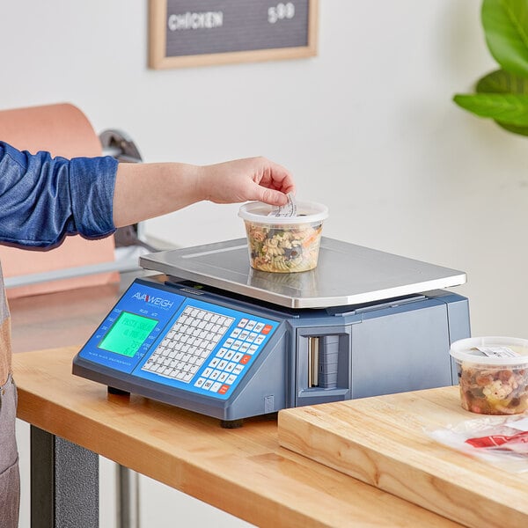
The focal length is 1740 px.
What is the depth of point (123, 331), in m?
2.275
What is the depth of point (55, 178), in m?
2.311
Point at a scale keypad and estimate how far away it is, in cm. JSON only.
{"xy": [208, 350], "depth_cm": 217.1}
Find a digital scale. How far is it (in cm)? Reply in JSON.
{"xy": [277, 332], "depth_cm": 212.7}
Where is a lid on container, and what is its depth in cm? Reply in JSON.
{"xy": [301, 217], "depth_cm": 223.5}
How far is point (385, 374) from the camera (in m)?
2.193
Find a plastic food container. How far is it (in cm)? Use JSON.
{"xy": [283, 237], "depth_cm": 224.4}
